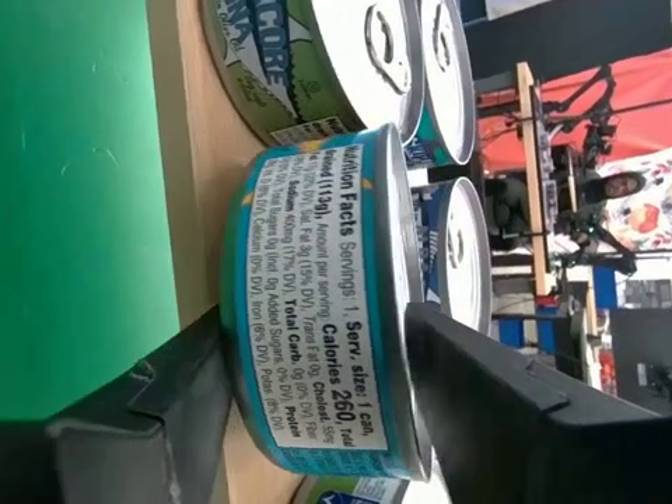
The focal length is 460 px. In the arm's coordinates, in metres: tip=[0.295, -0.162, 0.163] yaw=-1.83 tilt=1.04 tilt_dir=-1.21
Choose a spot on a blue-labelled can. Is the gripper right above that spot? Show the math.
Blue-labelled can: pixel (440, 147)
Spot straight below the gripper: (7, 323)
Error right in the picture ≈ 0.086 m
Error up in the picture ≈ 0.073 m
Picture right, in the arm's axes = (cos(yaw), sin(yaw)) = (cos(-1.83), sin(-1.83)) = (-0.256, -0.967)
Picture up, in the arm's axes = (-sin(yaw), cos(yaw)) = (0.967, -0.256)
Move = error right × picture right + error up × picture up = 0.086 × (-0.256, -0.967) + 0.073 × (0.967, -0.256) = (0.049, -0.102) m
Goal = tip + move = (0.295, -0.162) + (0.049, -0.102) = (0.344, -0.264) m
Length of the move = √(0.049² + (-0.102)²) = 0.113 m
Lined up (within 0.02 m)? 0.113 ≥ 0.02, so no
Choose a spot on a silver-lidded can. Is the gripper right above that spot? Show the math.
Silver-lidded can: pixel (319, 263)
Spot straight below the gripper: (7, 323)
Error right in the picture ≈ -0.021 m, after correcting for the viewing angle (in raw pixels, the point is right of the landing spot)
Error up in the picture ≈ 0.012 m
Picture right, in the arm's axes = (cos(yaw), sin(yaw)) = (cos(-1.83), sin(-1.83)) = (-0.256, -0.967)
Picture up, in the arm's axes = (-sin(yaw), cos(yaw)) = (0.967, -0.256)
Move = error right × picture right + error up × picture up = -0.021 × (-0.256, -0.967) + 0.012 × (0.967, -0.256) = (0.017, 0.017) m
Goal = tip + move = (0.295, -0.162) + (0.017, 0.017) = (0.312, -0.145) m
Length of the move = √(0.017² + 0.017²) = 0.024 m
Lined up (within 0.02 m)? 0.024 ≥ 0.02, so no
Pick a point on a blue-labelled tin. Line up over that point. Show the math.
Blue-labelled tin: pixel (452, 235)
Spot straight below the gripper: (7, 323)
Error right in the picture ≈ 0.099 m
Error up in the picture ≈ 0.038 m
Picture right, in the arm's axes = (cos(yaw), sin(yaw)) = (cos(-1.83), sin(-1.83)) = (-0.256, -0.967)
Picture up, in the arm's axes = (-sin(yaw), cos(yaw)) = (0.967, -0.256)
Move = error right × picture right + error up × picture up = 0.099 × (-0.256, -0.967) + 0.038 × (0.967, -0.256) = (0.011, -0.105) m
Goal = tip + move = (0.295, -0.162) + (0.011, -0.105) = (0.306, -0.267) m
Length of the move = √(0.011² + (-0.105)²) = 0.106 m
Already lined up (within 0.02 m)? 0.106 ≥ 0.02, so no
